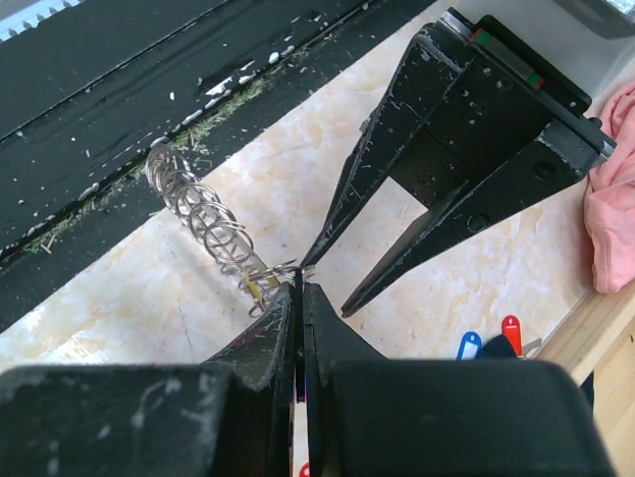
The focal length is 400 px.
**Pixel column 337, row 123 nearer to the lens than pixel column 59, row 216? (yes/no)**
no

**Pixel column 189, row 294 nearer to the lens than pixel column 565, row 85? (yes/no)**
no

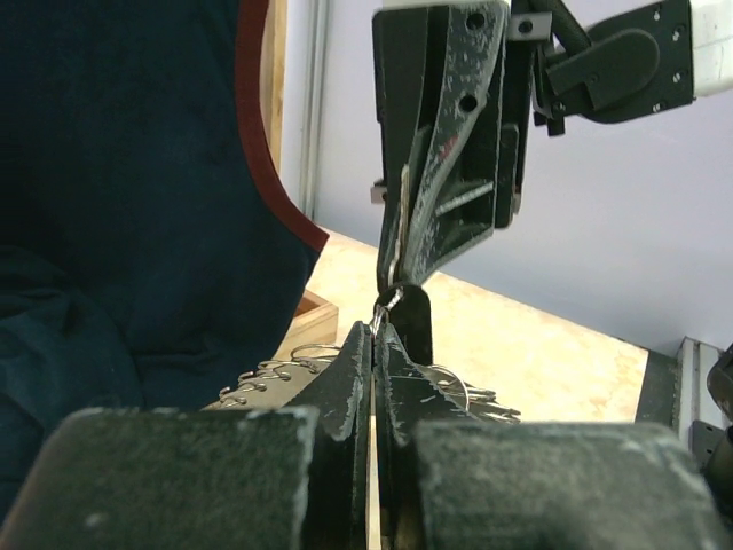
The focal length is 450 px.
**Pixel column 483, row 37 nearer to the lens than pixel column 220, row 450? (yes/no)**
no

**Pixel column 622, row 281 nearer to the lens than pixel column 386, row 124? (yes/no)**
no

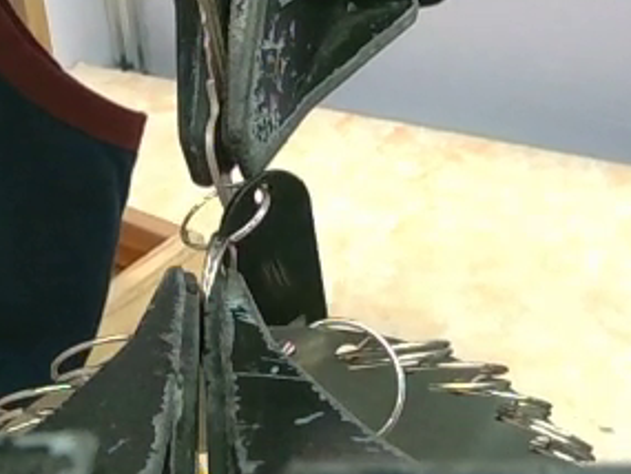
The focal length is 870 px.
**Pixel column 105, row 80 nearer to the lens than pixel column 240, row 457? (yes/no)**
no

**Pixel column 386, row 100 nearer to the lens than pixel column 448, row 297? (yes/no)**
no

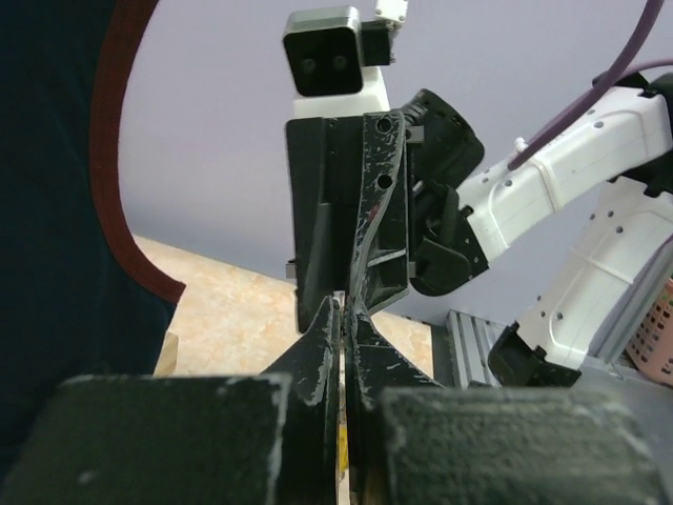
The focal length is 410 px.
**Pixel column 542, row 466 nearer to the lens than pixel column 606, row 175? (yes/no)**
yes

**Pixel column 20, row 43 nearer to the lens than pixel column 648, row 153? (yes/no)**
yes

